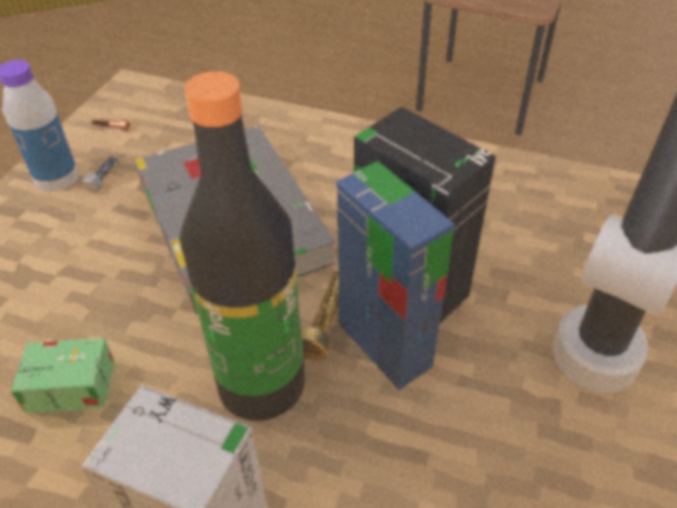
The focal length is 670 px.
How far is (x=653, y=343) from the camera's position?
61.7 centimetres

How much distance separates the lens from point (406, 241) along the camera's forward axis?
18.15 inches

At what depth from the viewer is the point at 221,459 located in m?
0.41

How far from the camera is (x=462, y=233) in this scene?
562 millimetres

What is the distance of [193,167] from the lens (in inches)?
29.46

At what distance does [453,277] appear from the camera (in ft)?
1.96

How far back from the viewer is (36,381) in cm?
56.2

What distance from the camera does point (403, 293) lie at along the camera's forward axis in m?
0.50

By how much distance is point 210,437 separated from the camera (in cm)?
41.5
